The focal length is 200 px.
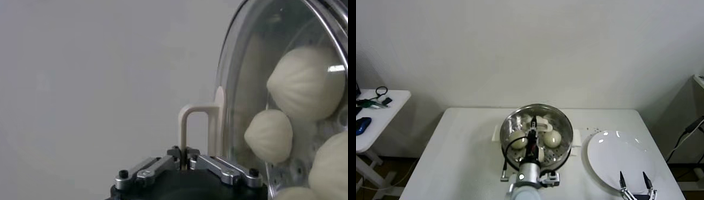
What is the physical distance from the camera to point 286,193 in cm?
21.5

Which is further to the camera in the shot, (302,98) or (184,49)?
(184,49)

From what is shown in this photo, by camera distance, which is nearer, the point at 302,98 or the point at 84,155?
the point at 302,98

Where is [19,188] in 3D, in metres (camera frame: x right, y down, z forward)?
(-0.435, 0.249, 0.536)

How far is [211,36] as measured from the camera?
1.802 ft

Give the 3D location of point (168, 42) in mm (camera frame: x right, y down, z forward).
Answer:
(-14, -160, 550)

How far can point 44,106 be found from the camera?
1.769 feet

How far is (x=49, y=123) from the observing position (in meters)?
0.539

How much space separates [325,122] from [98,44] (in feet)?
1.745

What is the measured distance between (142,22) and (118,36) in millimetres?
75

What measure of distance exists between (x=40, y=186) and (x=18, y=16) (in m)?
0.474

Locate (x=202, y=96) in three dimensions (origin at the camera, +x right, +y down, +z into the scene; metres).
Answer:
(0.078, -0.010, 0.547)

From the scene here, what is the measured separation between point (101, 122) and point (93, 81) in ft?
0.377

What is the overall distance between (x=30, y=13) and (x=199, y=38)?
1.561 ft

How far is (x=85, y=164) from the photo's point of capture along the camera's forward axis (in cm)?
53.8

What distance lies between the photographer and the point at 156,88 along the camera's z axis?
1.796 feet

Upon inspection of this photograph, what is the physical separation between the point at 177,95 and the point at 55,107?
339 mm

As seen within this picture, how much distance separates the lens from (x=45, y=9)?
21.39 inches

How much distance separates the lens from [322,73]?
0.187 m

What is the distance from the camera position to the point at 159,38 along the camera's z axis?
0.550 meters
